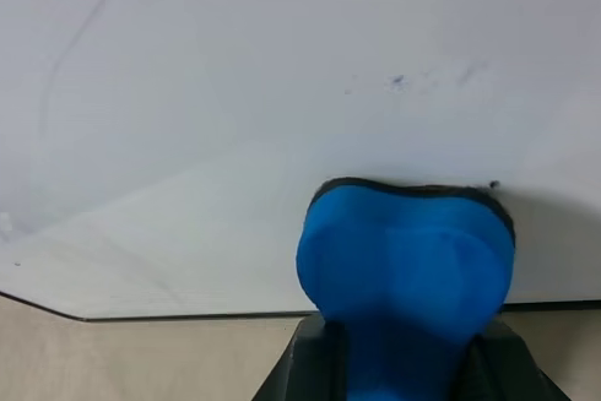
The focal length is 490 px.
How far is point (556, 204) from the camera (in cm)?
7.6
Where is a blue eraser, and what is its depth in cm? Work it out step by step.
Location: (409, 265)
Edges: (302, 286), (476, 333)
Apparent size = sqrt((476 - 302)^2 + (333 - 286)^2) = 180 px
Physical size ≈ 2.9 cm
Distance from the camera = focal length * physical size / apparent size = 490 * 2.9 / 180 = 7.9 cm
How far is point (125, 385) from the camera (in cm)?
20.0
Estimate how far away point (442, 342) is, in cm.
8.0
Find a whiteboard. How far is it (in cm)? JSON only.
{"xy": [152, 126], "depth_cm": 7.4}
